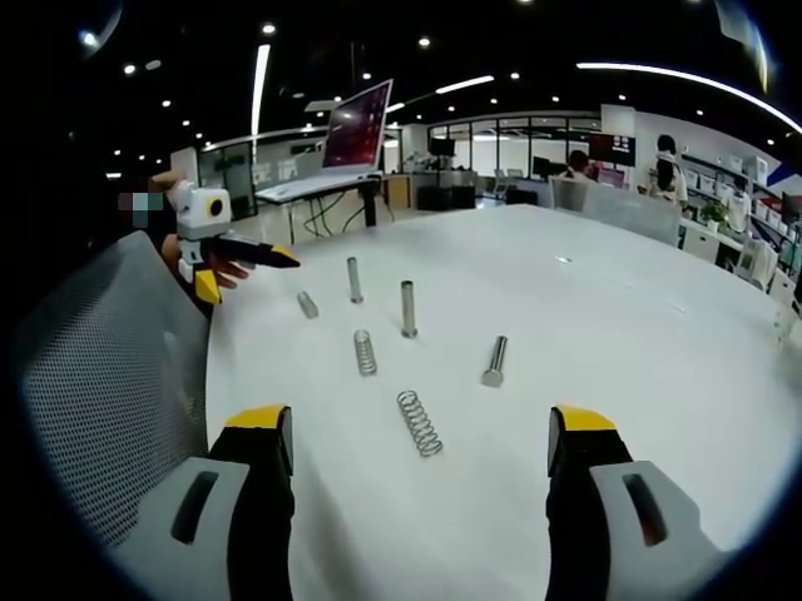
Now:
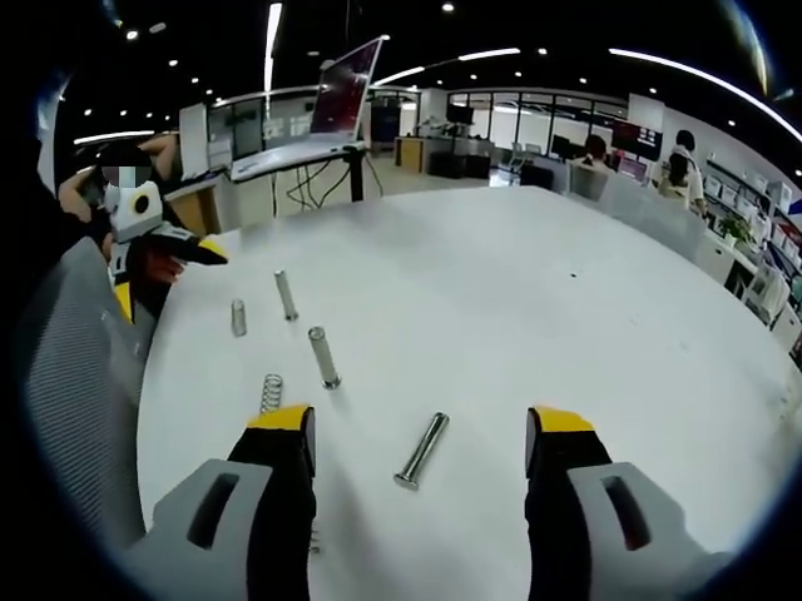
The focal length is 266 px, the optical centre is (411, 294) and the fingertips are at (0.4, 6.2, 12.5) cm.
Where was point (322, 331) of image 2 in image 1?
[410, 284]
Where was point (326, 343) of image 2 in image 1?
[411, 296]
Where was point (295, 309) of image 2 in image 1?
[360, 294]
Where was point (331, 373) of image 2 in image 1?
[411, 324]
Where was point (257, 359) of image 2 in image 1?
[333, 333]
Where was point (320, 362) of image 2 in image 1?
[404, 313]
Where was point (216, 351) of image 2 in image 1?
[291, 331]
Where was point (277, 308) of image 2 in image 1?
[341, 295]
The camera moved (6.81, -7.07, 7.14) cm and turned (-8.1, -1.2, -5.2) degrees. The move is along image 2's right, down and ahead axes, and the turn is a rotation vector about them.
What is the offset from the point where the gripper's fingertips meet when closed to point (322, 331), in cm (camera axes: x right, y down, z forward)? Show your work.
Same point in image 1: (410, 284)
Lens distortion: small
With the camera's turn undone = (410, 284) rotated by (8.1, 1.2, 5.2) degrees = (418, 246)
Shift in x = 418 - 322 = 96 px
Pixels from centre = 418 - 411 = 7 px
Depth = (focal length * move right - pixels from centre * move ahead) / shift = (266 * 6.81 - 7 * 7.14) / 96 = (1811.46 - 49.98) / 96 = 1761.48 / 96 = 18.3 cm
Right of the camera: about -6.4 cm
Down from the camera: about 2.7 cm
Offset = (right, down, depth) - fingertips = (-6.4, 2.7, 18.3) - (0.4, 6.2, 12.5) = (-6.8, -3.5, 5.8) cm
If I closed now, would that point be between the fingertips? no
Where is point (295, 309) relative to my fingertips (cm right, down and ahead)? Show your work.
Same point in image 1: (360, 294)
Lens distortion: too large to triangulate
Depth by eye: about 27.1 cm
Right of the camera: about -12.8 cm
Down from the camera: about 1.7 cm
Offset = (right, down, depth) - fingertips = (-12.8, 1.7, 27.1) - (0.4, 6.2, 12.5) = (-13.2, -4.5, 14.6) cm
If I closed now, would that point be between the fingertips? no
